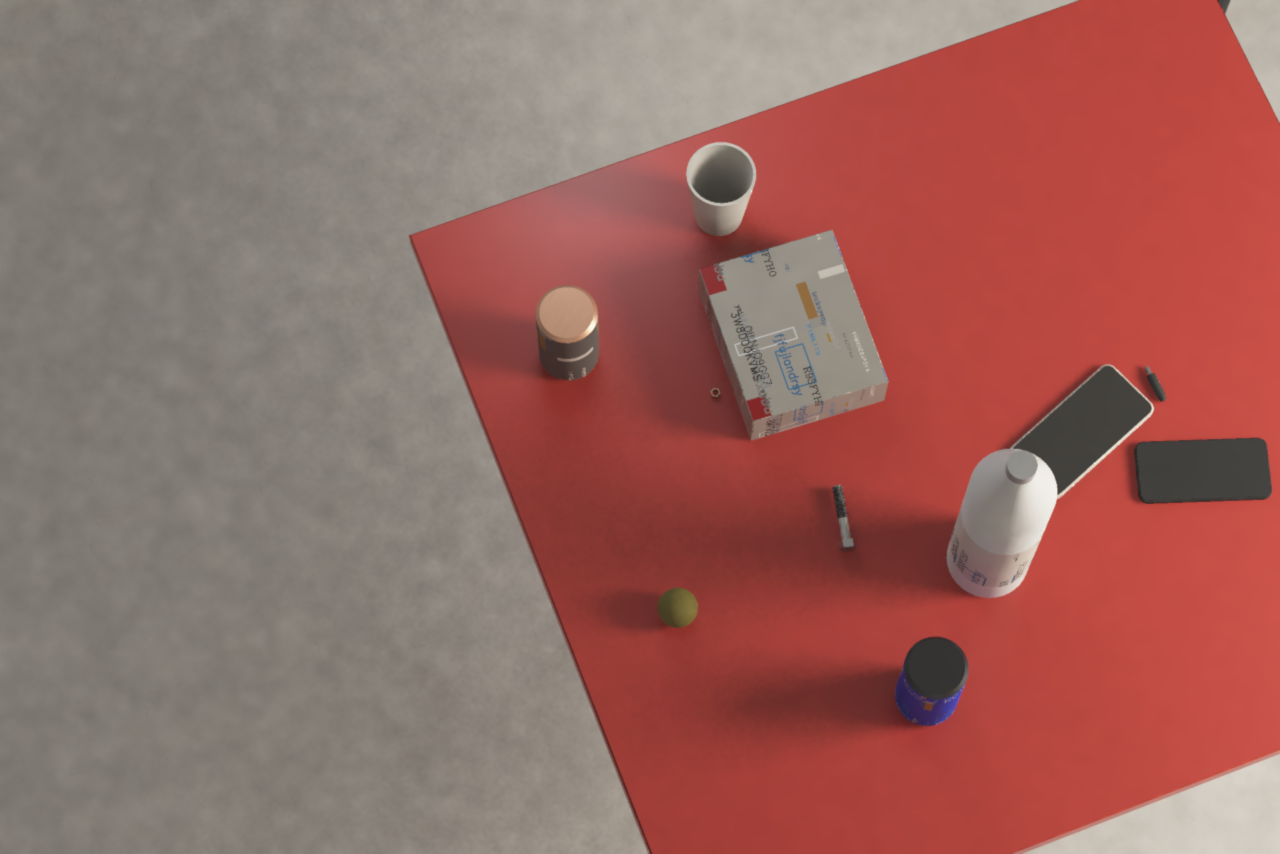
What's the straight distance from the spot at (538, 292) over to the plug at pixel (1155, 384)? Round it. 2 ft
Would you say the bottle at pixel (1001, 522) sits under 18 ft away from the camera? True or false? true
I need to know if the phone at pixel (1086, 426) is closer than 20 ft to the camera. True or false? true
Could you estimate how far the ball at pixel (677, 607) is from the camera? Round it. 10 ft
How much distance separates the camera from the spot at (538, 292)? Round it. 11 ft
Between the plug at pixel (1155, 384) and the spot at (654, 115), what's closest to the camera? the plug at pixel (1155, 384)
